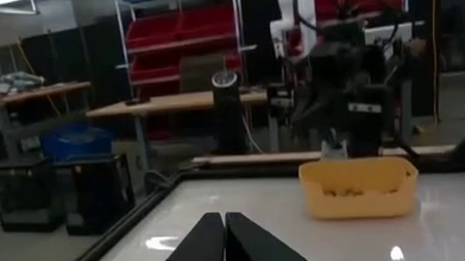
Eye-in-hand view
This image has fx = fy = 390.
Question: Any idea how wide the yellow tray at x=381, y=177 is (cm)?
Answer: 14.8 centimetres

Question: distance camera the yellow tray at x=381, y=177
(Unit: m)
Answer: 0.583 metres

